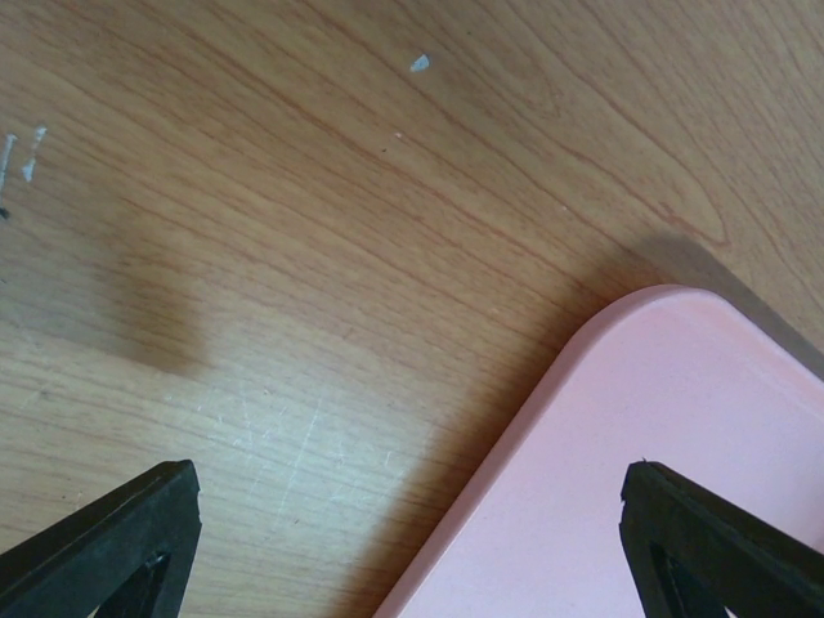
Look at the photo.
To face the small white fleck at (x=421, y=63) head-on, the arm should shift in its camera frame up.
To reach the pink tray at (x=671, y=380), the hand has to go right.
In the pointing direction, the distance still to close between the jaws and the pink tray is 7cm.
